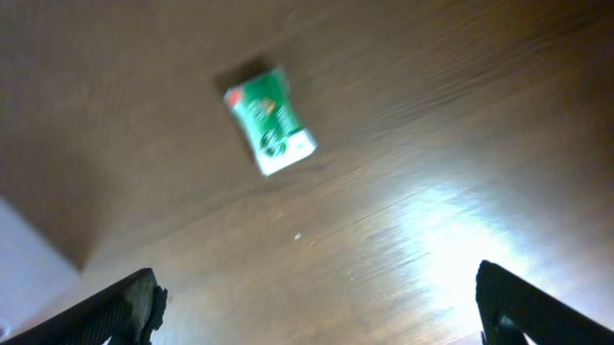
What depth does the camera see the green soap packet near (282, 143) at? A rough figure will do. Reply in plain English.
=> It's about 30 cm away.
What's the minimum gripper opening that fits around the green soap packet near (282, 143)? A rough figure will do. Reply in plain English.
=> I'd say 5 cm.
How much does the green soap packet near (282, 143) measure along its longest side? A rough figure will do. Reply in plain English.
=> It's about 9 cm long.
